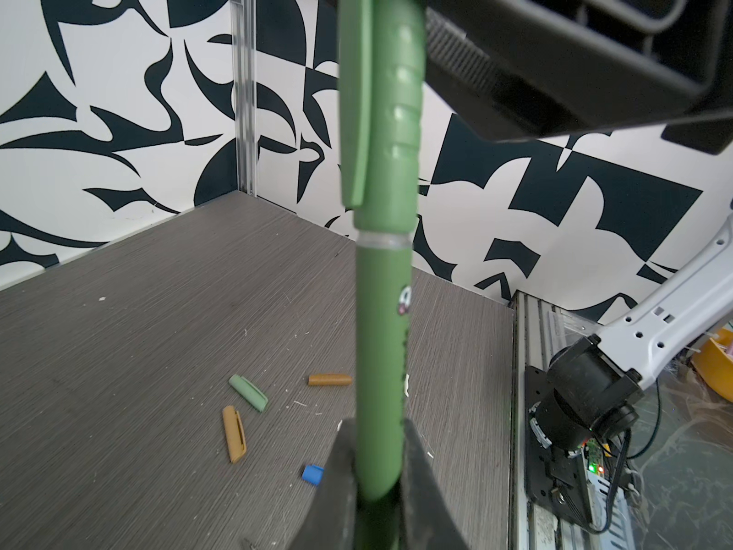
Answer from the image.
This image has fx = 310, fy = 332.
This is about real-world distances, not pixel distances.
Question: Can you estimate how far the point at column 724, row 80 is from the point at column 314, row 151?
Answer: 29 inches

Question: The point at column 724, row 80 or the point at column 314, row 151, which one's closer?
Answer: The point at column 724, row 80

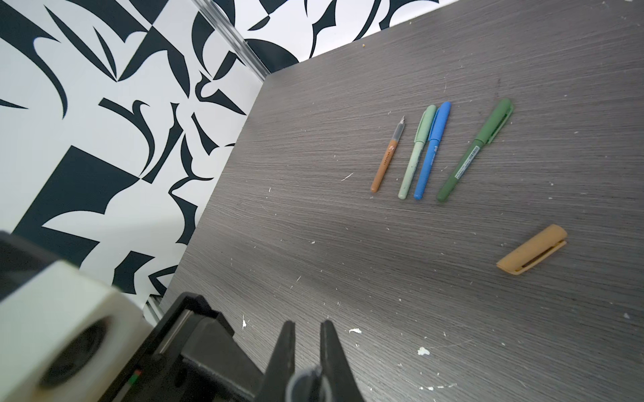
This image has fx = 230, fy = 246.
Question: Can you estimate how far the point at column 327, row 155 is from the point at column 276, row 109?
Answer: 11 inches

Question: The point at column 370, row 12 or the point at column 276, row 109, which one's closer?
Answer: The point at column 370, row 12

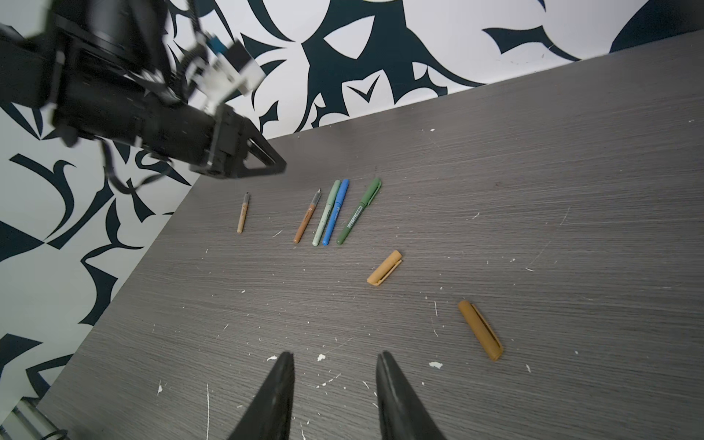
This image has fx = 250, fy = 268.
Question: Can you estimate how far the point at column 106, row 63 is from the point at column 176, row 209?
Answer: 24 inches

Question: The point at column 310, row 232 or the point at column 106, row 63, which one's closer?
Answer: The point at column 106, row 63

